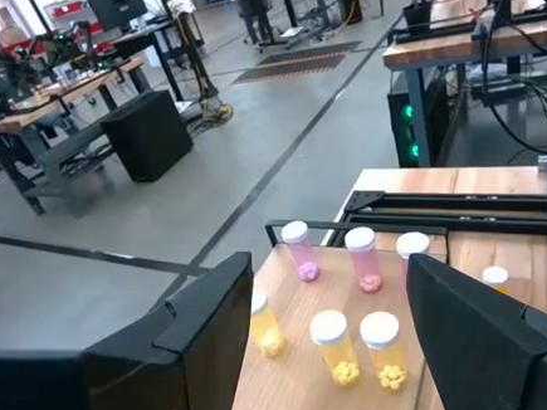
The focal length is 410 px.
In a Ken Burns effect going from the pink bottle at pixel (x=296, y=230) to the white cap at pixel (x=380, y=323), does the view drift right or left?
A. right B. left
Answer: A
To give the pink bottle at pixel (x=296, y=230) more sideways clearance from the white cap at pixel (x=380, y=323), which way should the pink bottle at pixel (x=296, y=230) be slid in the image, left or right?
A. right B. left
Answer: B
